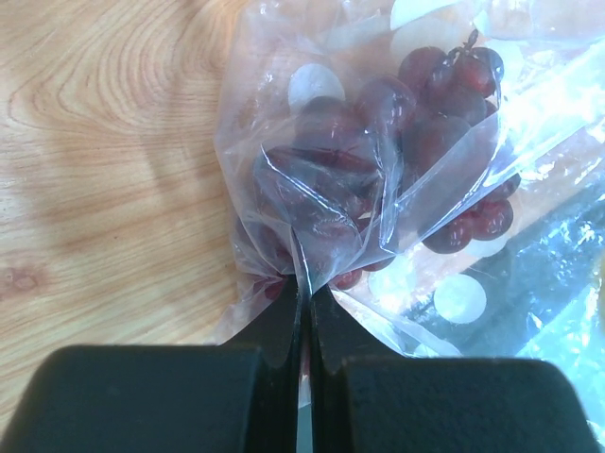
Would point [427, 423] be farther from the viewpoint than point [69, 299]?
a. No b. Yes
a. No

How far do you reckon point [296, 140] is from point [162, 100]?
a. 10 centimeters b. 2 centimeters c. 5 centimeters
c. 5 centimeters

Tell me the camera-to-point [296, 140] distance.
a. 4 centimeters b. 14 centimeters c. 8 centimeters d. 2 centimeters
b. 14 centimeters

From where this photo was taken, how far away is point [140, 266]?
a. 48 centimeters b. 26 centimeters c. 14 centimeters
c. 14 centimeters

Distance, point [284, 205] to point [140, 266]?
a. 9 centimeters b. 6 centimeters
b. 6 centimeters

